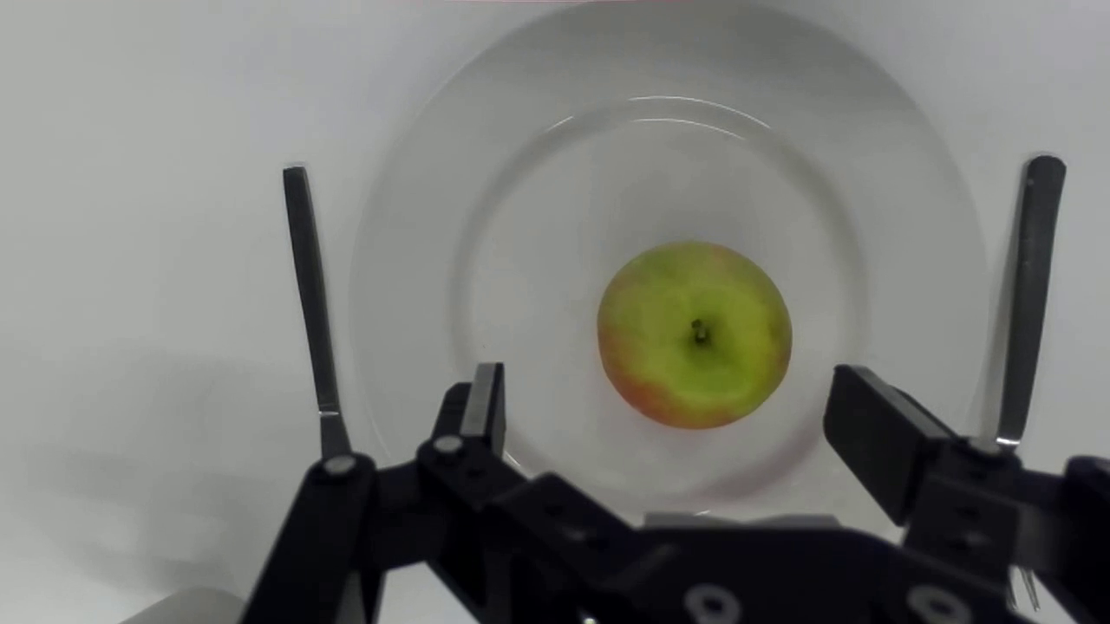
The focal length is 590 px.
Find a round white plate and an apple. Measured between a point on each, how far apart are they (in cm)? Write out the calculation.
Round white plate: at (656, 122), depth ≈ 25.2 cm
Apple: at (695, 336), depth ≈ 19.3 cm
Offset across the image ≈ 8.8 cm
Depth offset = 25.2 − 19.3 = 5.9 cm
Straight-line distance = √(offset across the image² + depth offset²) = √(8.8² + 5.9²) = 10.6 cm
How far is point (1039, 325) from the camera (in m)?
0.253
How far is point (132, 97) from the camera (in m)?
0.277
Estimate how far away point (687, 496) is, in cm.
25.8
